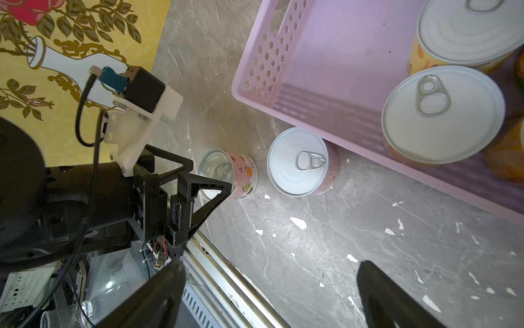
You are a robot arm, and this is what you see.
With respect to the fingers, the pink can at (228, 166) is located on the left.
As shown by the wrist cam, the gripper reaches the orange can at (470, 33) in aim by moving up.
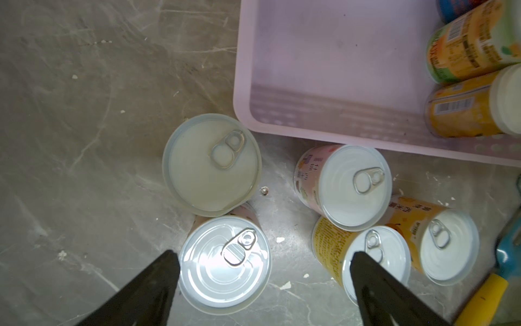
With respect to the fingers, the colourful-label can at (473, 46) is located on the right.
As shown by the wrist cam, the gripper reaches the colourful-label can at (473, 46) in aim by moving up.
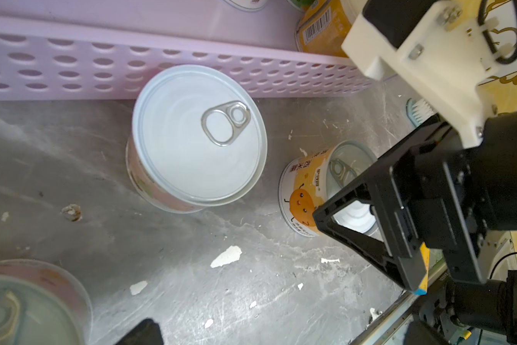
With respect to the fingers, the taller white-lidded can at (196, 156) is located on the left.
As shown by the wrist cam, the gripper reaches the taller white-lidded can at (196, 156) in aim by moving up.
